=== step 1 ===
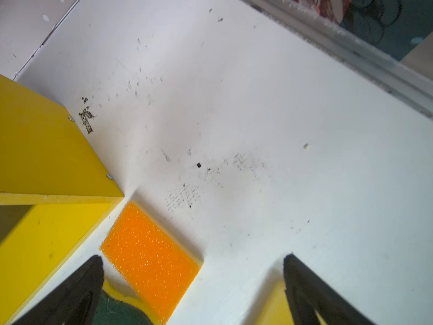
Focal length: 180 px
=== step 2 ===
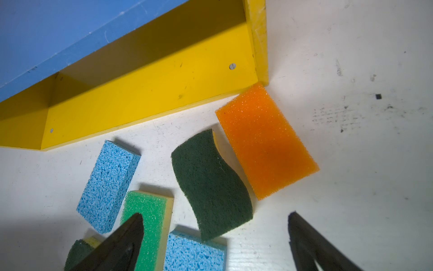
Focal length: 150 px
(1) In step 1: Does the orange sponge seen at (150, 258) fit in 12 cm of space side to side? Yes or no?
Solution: yes
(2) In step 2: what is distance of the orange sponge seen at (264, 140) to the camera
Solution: 17.2 cm.
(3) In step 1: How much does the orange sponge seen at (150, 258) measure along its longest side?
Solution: I'd put the orange sponge seen at (150, 258) at 11.1 cm.
